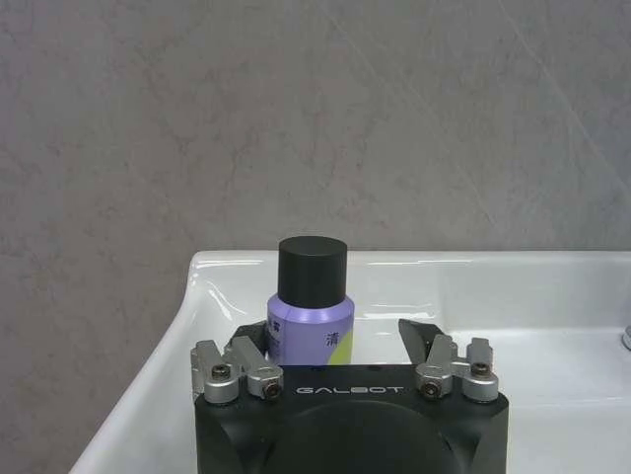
Q1. how far pixel (180, 159) from the purple bottle near (311, 314)
A. 12 inches
B. 8 inches
A1. B. 8 inches

Q2. how far pixel (198, 194) from pixel (167, 244)
A. 3 inches
B. 2 inches
A2. B. 2 inches

Q3. how far pixel (25, 225) from pixel (478, 222)
A. 15 inches
B. 26 inches
A3. A. 15 inches

